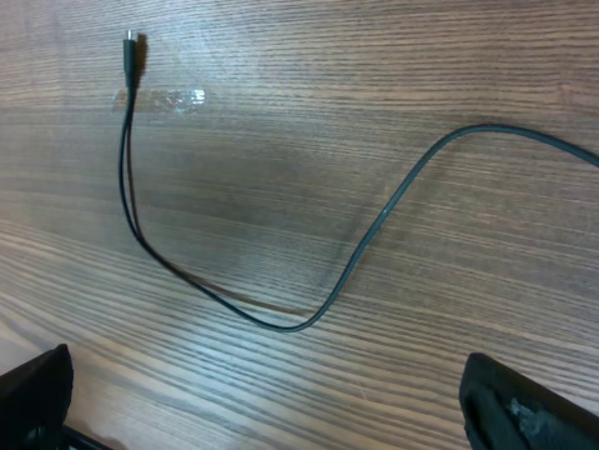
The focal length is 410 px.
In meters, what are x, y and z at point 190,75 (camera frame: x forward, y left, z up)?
(0.286, 0.079, 0.108)

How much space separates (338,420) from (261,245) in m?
0.14

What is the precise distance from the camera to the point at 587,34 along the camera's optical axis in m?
0.20

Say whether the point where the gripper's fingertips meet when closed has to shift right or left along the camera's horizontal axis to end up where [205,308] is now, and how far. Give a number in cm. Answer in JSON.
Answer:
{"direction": "left", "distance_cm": 6.9}

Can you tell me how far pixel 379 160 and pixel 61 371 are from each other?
0.20 metres

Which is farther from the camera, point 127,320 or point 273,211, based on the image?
point 127,320

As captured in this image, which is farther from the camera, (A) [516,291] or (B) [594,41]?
(A) [516,291]

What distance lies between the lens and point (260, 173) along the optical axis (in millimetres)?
281

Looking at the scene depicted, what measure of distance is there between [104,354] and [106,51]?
280 millimetres

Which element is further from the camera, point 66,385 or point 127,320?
point 127,320

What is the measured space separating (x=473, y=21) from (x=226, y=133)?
0.534ft

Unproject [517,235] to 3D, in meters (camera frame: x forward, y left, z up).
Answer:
(0.230, -0.118, -0.006)

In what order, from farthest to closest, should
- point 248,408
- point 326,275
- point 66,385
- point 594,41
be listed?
point 248,408, point 326,275, point 594,41, point 66,385

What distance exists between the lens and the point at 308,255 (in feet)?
0.92

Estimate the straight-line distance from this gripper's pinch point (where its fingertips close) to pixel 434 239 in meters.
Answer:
0.18

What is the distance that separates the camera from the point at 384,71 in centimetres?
23.8

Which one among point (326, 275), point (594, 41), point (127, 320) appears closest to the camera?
point (594, 41)

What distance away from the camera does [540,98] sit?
0.21m

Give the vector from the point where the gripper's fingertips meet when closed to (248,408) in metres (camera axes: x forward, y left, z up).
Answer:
(0.234, 0.034, -0.115)

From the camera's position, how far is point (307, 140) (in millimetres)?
263

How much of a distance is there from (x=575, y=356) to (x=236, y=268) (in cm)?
21.5

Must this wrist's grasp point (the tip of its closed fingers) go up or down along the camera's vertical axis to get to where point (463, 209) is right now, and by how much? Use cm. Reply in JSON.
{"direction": "up", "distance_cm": 4.3}

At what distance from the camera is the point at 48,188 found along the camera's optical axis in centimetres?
36.9

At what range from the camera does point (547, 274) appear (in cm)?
22.9

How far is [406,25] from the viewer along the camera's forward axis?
0.23 metres

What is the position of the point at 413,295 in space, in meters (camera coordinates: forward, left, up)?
(0.258, -0.070, -0.044)

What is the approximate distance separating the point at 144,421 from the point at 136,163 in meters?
0.25
